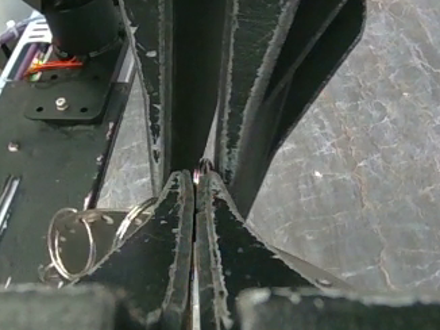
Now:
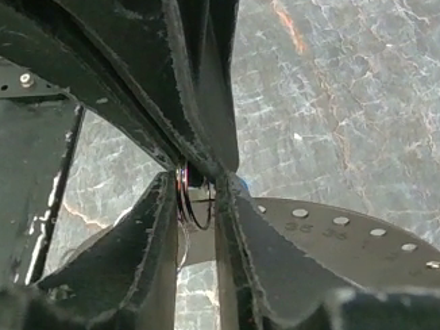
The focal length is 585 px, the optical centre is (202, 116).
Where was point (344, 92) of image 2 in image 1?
[363, 135]
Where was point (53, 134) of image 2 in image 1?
[85, 156]
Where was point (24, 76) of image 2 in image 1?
[60, 100]
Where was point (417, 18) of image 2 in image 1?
[433, 70]
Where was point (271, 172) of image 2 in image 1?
[293, 206]
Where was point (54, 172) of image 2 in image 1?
[85, 193]
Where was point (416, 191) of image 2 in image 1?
[428, 232]
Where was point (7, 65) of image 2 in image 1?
[44, 88]
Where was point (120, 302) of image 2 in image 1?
on the gripper
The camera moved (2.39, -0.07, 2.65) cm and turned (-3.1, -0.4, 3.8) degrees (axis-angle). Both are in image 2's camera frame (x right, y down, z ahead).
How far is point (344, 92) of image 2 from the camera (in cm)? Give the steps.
Same point in image 1: (363, 135)
Lens distortion: small
Without the rotation = (363, 135) rotated by (3.1, 0.4, -3.8) degrees = (367, 92)
Parallax in x = 367 - 344 = 23 px
Pixels from centre = 367 - 202 = 165 px
Depth = (focal length × move right - pixels from centre × move ahead) / parallax = (585 × 2.39 - 165 × 2.65) / 23 = (1398.15 - 437.25) / 23 = 960.9 / 23 = 41.8 cm
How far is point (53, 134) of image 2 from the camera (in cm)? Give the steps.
Same point in image 1: (85, 156)
Lens distortion: small
Without the rotation = (85, 156) rotated by (3.1, 0.4, -3.8) degrees = (91, 132)
Parallax in x = 91 - 53 = 38 px
Pixels from centre = 91 - 202 = -111 px
Depth = (focal length × move right - pixels from centre × move ahead) / parallax = (585 × 2.39 - (-111) × 2.65) / 38 = (1398.15 - (-294.15)) / 38 = 1692.3 / 38 = 44.5 cm
